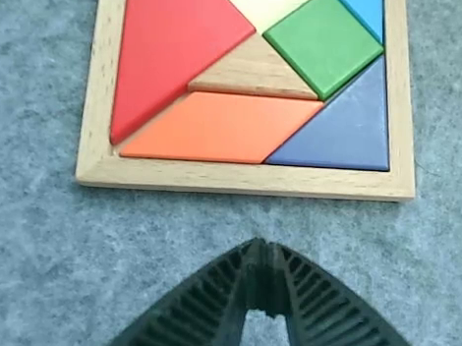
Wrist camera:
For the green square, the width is 36 mm.
